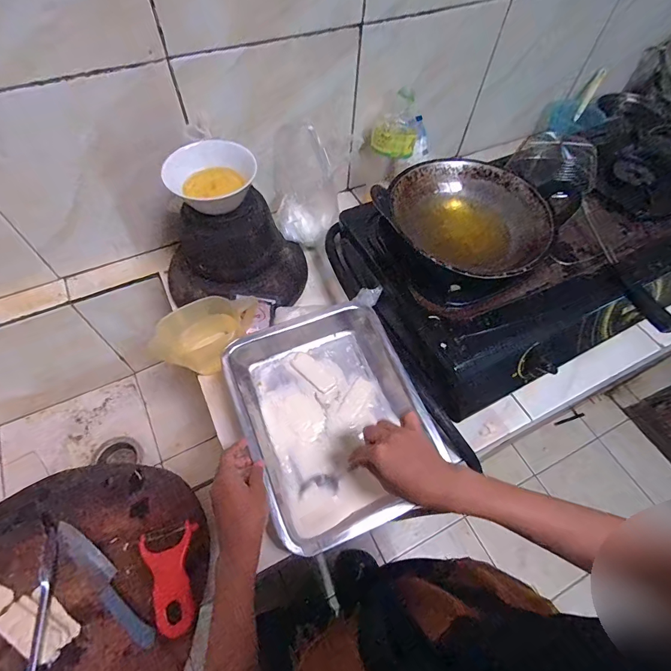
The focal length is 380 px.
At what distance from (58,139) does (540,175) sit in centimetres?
75.5

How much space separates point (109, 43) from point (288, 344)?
1.468 ft

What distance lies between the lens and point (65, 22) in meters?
0.446

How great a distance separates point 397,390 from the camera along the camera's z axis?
1.819 feet

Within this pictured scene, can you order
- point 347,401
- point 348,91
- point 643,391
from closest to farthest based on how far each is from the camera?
point 347,401
point 348,91
point 643,391

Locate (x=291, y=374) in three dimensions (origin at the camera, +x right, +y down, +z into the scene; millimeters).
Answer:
(-68, 61, 569)

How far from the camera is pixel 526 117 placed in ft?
3.023

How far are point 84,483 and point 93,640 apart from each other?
173 millimetres

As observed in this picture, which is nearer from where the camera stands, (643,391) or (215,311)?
(215,311)

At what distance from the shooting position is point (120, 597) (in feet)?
1.359

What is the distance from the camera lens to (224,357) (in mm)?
527

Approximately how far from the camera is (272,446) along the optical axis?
0.521m

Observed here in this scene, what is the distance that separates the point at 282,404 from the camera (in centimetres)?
54.9

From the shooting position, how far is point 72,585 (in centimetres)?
41.6

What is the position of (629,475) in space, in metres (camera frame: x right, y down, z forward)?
(1.010, 0.486, 1.303)

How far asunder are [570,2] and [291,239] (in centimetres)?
70.6

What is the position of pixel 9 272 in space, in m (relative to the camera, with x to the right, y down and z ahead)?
(-0.545, -0.104, 0.619)

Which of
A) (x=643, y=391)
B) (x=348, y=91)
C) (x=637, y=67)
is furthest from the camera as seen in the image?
(x=643, y=391)

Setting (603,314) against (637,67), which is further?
(637,67)

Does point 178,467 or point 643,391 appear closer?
point 178,467

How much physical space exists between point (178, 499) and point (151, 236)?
1.530ft

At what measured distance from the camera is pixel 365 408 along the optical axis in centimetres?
55.3

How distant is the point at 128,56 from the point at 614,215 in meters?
0.766
